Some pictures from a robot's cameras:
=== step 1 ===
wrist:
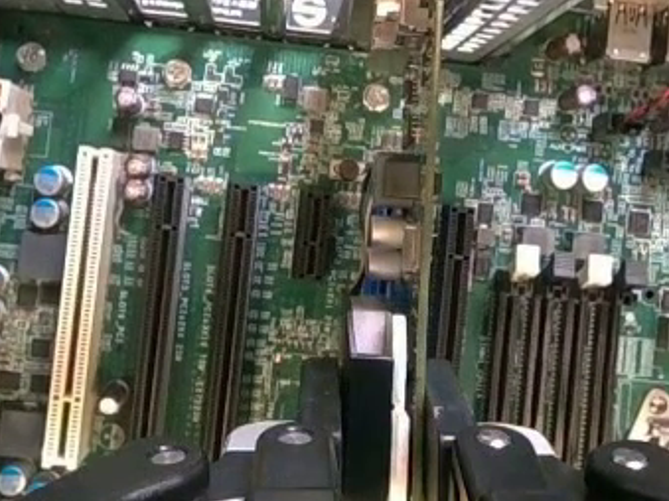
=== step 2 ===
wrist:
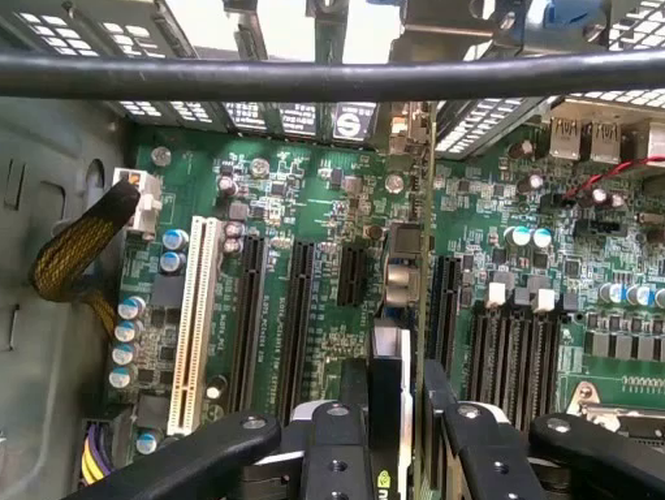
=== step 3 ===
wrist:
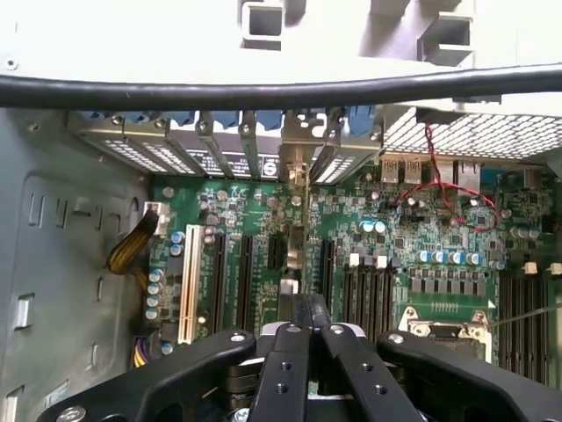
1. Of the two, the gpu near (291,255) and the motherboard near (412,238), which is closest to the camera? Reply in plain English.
The gpu is nearer the lens.
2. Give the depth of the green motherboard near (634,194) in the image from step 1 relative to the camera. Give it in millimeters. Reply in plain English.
About 234 millimeters.
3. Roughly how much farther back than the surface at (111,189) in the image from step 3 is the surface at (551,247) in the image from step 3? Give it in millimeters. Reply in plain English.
Around 60 millimeters, I think.
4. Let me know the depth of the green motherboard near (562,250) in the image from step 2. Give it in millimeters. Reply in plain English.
Close to 223 millimeters.
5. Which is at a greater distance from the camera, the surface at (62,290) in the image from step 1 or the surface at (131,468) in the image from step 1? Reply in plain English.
It would be the surface at (62,290) in the image from step 1.
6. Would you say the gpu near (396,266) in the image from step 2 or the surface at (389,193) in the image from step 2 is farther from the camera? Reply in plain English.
I think the surface at (389,193) in the image from step 2.
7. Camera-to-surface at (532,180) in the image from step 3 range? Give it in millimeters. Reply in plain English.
Somewhere near 257 millimeters.
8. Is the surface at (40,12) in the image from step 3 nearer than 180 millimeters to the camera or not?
nope
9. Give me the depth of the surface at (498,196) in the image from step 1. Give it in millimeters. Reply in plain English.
About 231 millimeters.
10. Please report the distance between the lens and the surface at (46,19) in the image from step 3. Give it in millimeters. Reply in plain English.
It's about 290 millimeters away.
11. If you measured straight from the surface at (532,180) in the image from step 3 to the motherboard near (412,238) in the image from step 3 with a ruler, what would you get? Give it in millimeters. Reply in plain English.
Somewhere around 97 millimeters.
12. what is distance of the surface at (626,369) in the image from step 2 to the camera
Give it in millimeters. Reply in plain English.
Close to 221 millimeters.
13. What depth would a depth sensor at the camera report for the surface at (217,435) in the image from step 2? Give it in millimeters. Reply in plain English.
Estimated at 100 millimeters.
